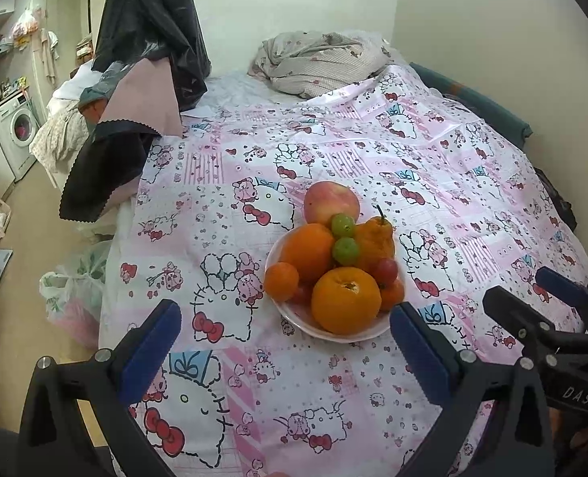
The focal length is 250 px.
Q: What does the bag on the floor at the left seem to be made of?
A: Thin plastic
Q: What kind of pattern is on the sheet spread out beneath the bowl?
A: It has a pink and white cartoon cat print with red bows.
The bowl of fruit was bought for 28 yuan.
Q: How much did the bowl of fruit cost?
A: 28 yuan
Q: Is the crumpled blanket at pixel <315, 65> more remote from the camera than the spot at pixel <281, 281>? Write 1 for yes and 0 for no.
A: 1
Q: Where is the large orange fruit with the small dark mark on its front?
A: It is in the bowl, near the front of the pile of fruit.
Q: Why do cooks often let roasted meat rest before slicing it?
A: Resting helps the meat hold on to its juices when it is cut.
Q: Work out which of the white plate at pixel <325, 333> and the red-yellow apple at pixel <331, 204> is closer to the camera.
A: the white plate
